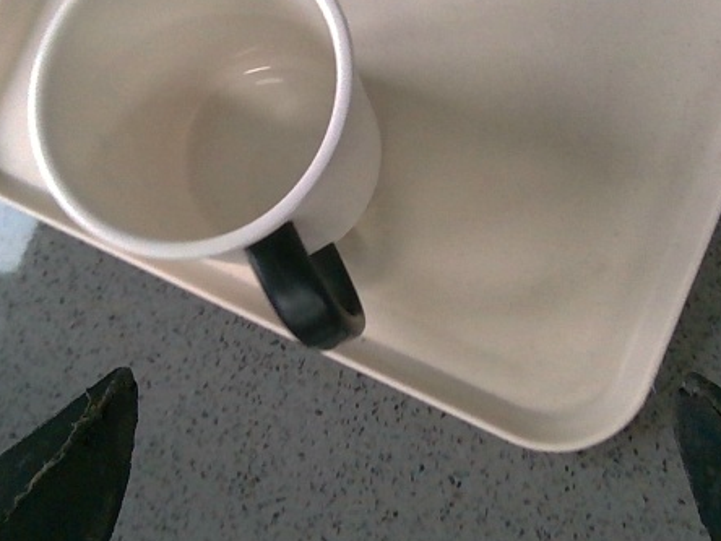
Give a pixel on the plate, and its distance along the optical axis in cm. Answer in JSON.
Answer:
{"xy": [613, 173], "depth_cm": 23.9}

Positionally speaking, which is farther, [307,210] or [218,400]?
[218,400]

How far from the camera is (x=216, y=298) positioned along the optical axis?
24.5cm

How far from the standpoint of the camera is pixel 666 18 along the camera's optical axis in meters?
0.24

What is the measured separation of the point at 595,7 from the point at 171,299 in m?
0.20

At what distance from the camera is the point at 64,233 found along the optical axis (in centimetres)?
27.7

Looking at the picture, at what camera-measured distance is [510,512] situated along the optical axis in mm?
235

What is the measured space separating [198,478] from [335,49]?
0.574 ft

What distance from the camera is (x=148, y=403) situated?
0.26 meters

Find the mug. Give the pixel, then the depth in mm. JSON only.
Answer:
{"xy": [198, 93], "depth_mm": 252}

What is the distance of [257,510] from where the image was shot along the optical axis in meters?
0.25

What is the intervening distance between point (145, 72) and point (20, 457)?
16.2 cm

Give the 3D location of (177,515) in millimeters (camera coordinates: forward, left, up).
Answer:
(256, 72, -96)

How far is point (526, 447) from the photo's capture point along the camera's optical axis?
0.728 feet

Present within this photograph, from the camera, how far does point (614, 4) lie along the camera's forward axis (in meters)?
0.24

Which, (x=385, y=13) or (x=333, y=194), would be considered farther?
(x=385, y=13)

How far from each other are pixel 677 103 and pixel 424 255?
4.30 inches

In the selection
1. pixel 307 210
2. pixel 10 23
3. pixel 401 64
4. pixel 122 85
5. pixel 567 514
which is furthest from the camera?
pixel 10 23

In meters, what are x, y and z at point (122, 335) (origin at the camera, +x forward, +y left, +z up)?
(0.267, 0.098, -0.027)
